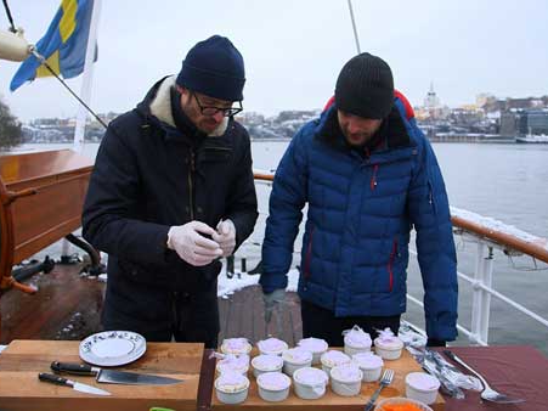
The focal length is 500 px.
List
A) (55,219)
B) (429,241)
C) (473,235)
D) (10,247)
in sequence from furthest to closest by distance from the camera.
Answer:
(55,219) > (473,235) > (10,247) > (429,241)

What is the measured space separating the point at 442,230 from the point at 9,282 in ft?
5.13

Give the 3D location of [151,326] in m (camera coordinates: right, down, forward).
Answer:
(-0.36, 0.36, 1.47)

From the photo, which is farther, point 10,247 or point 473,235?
point 473,235

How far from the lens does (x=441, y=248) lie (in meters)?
1.52

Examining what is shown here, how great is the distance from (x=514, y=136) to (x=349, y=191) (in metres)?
28.9

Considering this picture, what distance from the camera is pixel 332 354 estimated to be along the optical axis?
3.78 feet

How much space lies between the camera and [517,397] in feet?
3.68

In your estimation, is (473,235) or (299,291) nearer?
(299,291)

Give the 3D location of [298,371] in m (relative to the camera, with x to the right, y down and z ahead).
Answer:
(0.05, 0.35, 1.04)

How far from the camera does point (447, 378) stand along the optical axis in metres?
1.13

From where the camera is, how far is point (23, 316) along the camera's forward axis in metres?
3.11

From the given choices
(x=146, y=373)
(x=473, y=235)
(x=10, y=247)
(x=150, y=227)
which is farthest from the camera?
(x=473, y=235)

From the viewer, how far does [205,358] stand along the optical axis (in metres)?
1.21

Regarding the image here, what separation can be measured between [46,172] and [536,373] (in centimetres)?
268

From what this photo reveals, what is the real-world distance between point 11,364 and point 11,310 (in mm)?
2481

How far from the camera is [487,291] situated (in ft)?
7.73

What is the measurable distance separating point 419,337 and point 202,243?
1.73 metres

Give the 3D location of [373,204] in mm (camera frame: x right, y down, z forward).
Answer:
(310, -2, 1547)

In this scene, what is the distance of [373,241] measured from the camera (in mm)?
1570

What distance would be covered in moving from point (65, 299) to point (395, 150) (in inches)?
108

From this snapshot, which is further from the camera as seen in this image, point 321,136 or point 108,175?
point 321,136

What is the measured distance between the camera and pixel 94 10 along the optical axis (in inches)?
176
